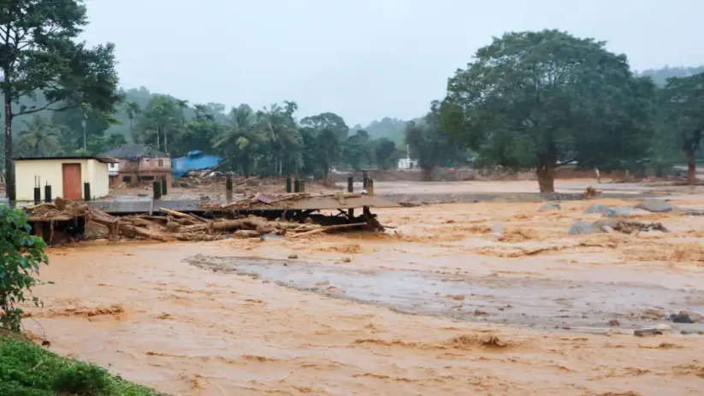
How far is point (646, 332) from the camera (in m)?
8.55
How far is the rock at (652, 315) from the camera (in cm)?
993.0
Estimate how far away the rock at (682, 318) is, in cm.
937.5
